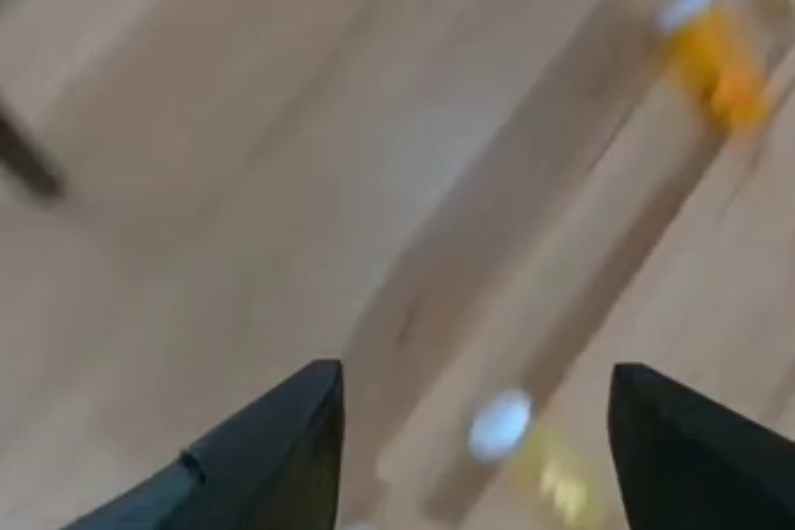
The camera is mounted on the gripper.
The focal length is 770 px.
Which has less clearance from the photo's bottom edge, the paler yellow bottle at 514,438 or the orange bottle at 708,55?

The paler yellow bottle.

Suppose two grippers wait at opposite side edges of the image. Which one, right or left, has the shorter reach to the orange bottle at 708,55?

Right.

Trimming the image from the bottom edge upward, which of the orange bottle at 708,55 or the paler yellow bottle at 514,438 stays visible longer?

The orange bottle.

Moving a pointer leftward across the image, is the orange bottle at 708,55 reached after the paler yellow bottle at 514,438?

No.

